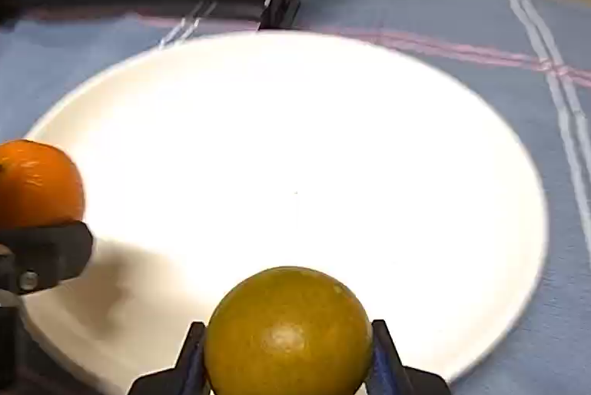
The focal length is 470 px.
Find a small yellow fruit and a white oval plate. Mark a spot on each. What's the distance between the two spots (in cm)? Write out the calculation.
Small yellow fruit: pixel (287, 343), depth ≈ 9.6 cm
White oval plate: pixel (227, 159), depth ≈ 25.3 cm
Gap in the image plane ≈ 6.6 cm
Depth gap = 25.3 - 9.6 = 15.7 cm
Distance = sqrt(gap in the image plane^2 + depth gap^2) = sqrt(6.6^2 + 15.7^2) = 17.0 cm
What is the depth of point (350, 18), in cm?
37.5
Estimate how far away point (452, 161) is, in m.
0.239
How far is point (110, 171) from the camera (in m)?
0.242
